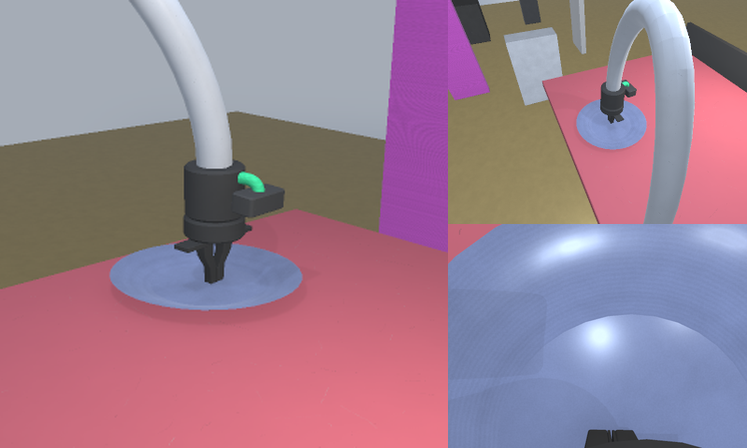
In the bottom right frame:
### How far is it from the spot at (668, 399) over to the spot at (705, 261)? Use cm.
approximately 6.7 centimetres

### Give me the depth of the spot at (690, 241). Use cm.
approximately 8.7 centimetres

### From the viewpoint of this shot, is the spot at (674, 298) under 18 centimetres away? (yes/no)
yes

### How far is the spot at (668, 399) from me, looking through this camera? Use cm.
approximately 10.3 centimetres

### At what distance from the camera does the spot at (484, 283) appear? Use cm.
approximately 8.7 centimetres

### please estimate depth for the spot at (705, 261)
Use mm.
approximately 89 millimetres

